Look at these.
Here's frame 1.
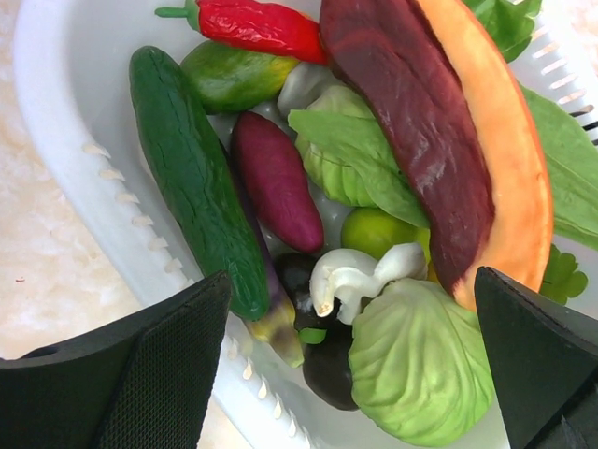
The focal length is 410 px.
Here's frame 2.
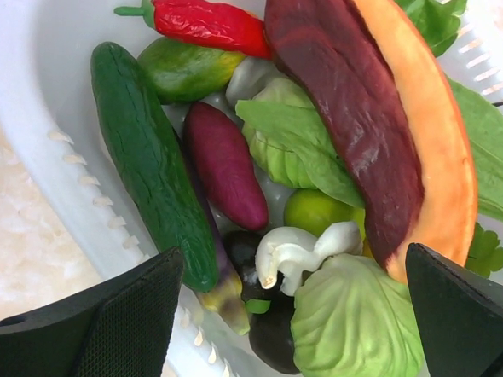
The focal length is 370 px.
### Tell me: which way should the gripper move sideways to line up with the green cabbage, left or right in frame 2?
right

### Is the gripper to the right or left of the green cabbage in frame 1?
left

